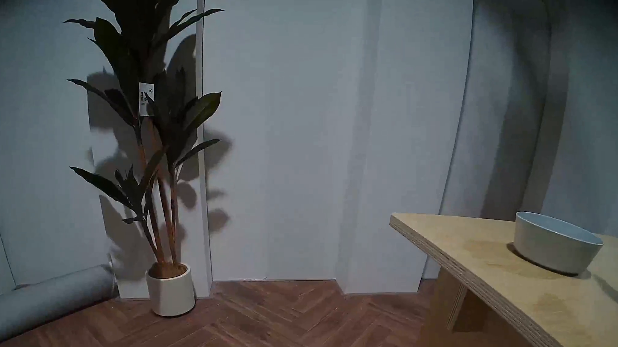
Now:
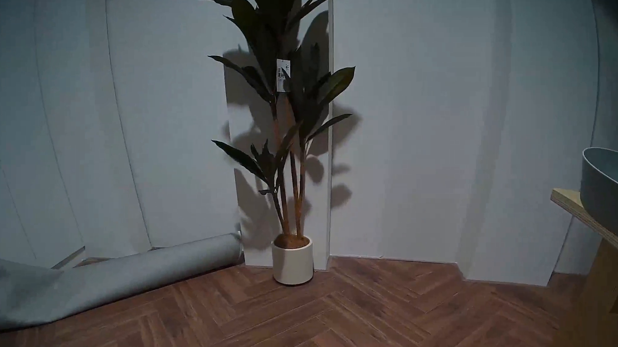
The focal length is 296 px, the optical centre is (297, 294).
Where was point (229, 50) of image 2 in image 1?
[93, 73]
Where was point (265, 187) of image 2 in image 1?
[132, 214]
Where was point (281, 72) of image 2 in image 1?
[144, 96]
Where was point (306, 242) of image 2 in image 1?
[184, 269]
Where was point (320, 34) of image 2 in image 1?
[187, 58]
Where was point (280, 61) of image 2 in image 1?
[142, 85]
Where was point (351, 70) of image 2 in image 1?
[218, 95]
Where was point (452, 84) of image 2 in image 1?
[319, 110]
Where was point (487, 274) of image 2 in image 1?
[363, 287]
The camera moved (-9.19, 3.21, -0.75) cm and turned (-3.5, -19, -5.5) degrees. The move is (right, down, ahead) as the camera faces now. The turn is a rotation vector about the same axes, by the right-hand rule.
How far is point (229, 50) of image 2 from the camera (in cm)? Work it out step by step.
Same point in image 1: (93, 73)
Lens distortion: too large to triangulate
Depth by eye ≈ 122.5 cm
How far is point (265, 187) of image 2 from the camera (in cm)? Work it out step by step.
Same point in image 1: (132, 214)
Lens distortion: too large to triangulate
Depth by eye ≈ 152.7 cm
